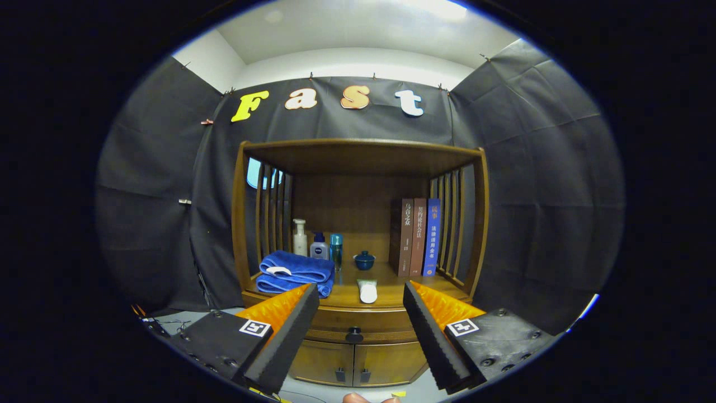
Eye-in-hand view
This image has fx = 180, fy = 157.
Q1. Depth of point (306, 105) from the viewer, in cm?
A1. 105.9

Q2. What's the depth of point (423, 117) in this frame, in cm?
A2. 112.5

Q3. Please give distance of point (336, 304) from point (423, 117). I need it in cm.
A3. 135.9

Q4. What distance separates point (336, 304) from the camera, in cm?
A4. 34.4

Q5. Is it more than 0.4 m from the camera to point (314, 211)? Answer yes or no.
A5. Yes

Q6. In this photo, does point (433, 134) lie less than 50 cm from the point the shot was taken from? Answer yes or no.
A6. No

